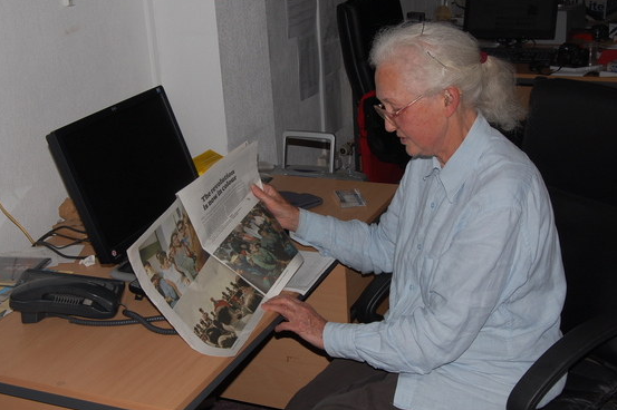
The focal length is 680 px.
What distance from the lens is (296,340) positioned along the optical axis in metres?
1.91

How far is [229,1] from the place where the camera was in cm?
209

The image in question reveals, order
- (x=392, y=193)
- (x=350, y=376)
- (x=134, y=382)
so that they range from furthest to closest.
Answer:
(x=392, y=193), (x=350, y=376), (x=134, y=382)

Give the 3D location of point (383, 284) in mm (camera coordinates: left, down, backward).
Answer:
(-175, 187, -1600)

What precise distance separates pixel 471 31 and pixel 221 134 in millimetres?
1936

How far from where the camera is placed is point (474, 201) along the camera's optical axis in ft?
3.94

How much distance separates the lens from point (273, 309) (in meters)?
1.37

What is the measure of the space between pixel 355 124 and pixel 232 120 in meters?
1.00

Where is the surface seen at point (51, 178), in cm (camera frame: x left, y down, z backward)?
(69, -7, -183)

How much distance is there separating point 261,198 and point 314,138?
79 cm

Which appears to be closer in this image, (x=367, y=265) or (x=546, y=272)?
(x=546, y=272)

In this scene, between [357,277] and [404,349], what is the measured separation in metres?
0.62

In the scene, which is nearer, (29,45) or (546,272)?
(546,272)

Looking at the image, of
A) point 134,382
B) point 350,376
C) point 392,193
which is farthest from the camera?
point 392,193

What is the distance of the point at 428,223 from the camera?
4.36ft

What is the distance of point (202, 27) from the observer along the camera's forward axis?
205cm

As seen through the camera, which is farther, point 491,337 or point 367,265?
point 367,265

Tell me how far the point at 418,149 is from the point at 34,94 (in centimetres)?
101

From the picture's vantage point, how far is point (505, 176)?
1.21m

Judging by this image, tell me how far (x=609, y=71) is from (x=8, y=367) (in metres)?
2.78

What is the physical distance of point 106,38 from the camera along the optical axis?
1.95m

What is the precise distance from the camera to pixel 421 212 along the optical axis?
1383 mm

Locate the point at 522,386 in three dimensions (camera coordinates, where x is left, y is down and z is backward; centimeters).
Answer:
(-36, 31, -116)
